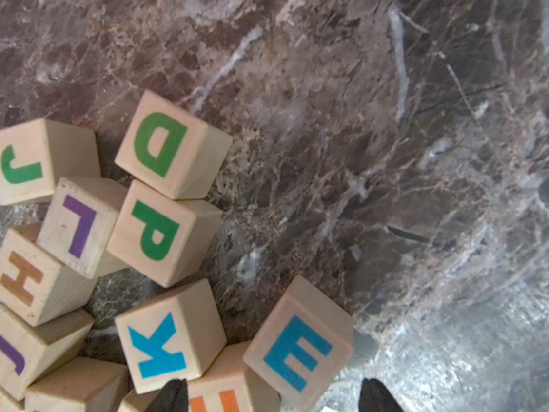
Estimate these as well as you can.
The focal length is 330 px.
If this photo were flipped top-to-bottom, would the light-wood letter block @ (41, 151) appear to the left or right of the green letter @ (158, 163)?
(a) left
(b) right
(a) left
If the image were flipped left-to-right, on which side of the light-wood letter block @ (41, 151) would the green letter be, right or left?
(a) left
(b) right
(a) left
